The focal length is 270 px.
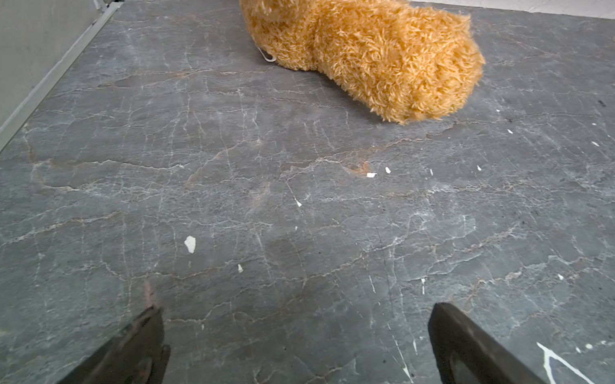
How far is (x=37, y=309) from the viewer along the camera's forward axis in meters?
0.138

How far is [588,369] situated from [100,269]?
263 millimetres

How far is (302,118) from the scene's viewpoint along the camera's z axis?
22.3 cm

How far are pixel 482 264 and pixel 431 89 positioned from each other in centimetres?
10.5

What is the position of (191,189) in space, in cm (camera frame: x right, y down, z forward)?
(-7.9, -0.2, 18.1)

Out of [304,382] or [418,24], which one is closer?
[304,382]

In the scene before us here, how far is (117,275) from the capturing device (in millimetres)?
150

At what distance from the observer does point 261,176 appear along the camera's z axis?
0.191 metres

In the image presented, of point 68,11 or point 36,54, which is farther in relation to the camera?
point 68,11

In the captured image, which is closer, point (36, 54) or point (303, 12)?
point (303, 12)

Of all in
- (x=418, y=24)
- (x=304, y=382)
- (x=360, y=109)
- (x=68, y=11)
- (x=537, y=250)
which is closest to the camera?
(x=304, y=382)

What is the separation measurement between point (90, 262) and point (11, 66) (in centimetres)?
20.3

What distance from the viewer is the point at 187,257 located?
0.158 m

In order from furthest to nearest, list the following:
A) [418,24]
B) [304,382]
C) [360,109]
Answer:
[360,109]
[418,24]
[304,382]

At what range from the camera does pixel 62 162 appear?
183 millimetres

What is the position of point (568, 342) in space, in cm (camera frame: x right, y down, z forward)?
(14.0, 7.5, 15.6)

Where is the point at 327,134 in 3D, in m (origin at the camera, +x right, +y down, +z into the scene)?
(0.015, -0.044, 0.216)

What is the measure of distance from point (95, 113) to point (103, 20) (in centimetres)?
15.0

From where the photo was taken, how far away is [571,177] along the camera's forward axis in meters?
0.217

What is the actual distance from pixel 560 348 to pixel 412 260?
8.1 cm

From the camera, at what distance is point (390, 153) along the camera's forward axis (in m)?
0.212

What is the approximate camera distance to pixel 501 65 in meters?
0.290

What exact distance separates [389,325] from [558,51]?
368 millimetres
